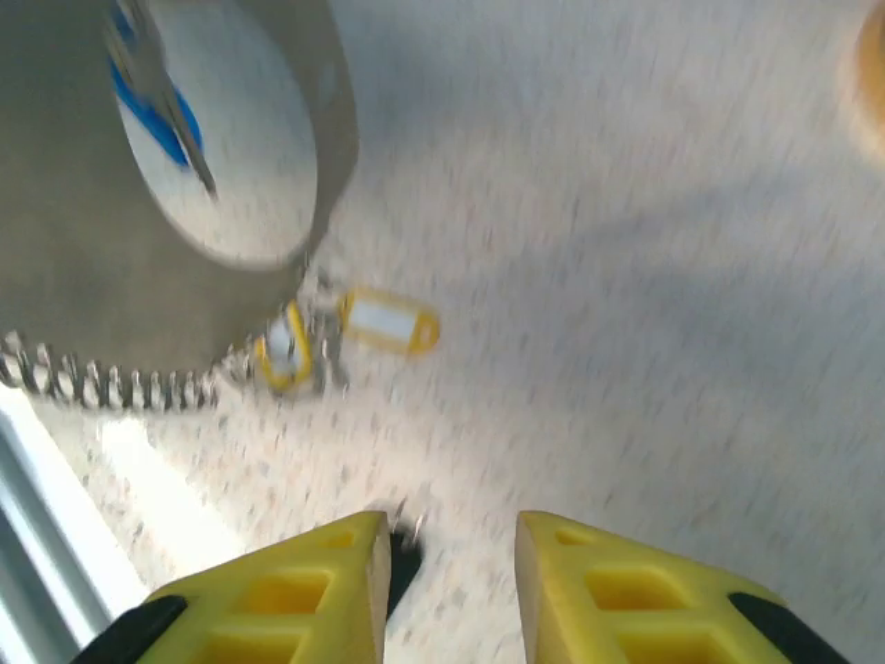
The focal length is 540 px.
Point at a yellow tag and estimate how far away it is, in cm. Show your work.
Position in the image: (394, 324)
Opposite edges: (340, 307), (438, 336)
Span in pixels = sqrt((438 - 340)^2 + (336 - 307)^2) = 102 px
Physical span: about 4.7 cm
Depth = focal length * physical span / span in pixels = 540 * 4.7 / 102 = 24.9 cm
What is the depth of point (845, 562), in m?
0.219
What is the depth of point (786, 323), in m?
0.248
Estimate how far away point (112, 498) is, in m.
0.226
